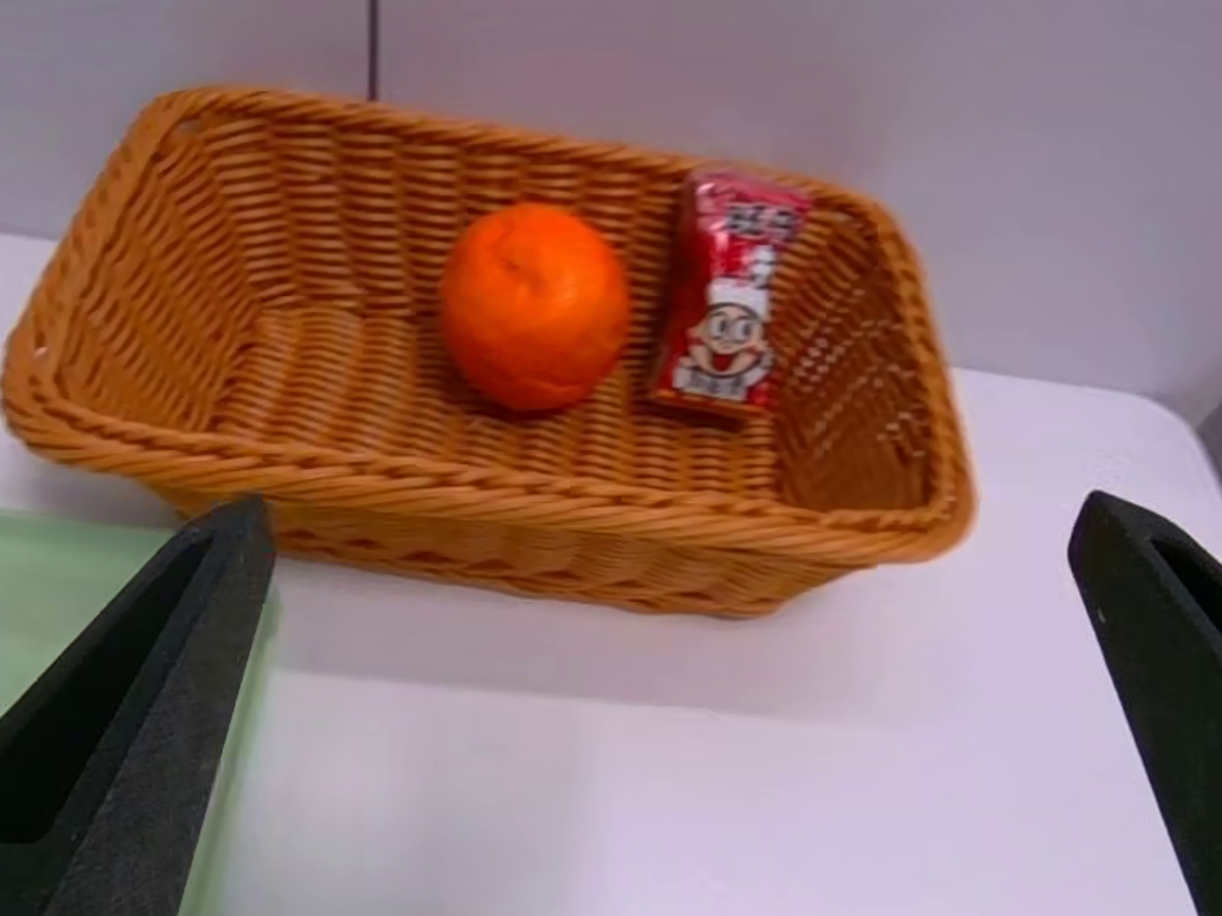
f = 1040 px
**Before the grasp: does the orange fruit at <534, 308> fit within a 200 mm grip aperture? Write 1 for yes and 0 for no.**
1

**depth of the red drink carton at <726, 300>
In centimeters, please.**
About 38.2 cm

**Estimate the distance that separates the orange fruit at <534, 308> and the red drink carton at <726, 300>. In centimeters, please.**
About 7.2 cm

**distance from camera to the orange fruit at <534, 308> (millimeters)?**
About 363 mm

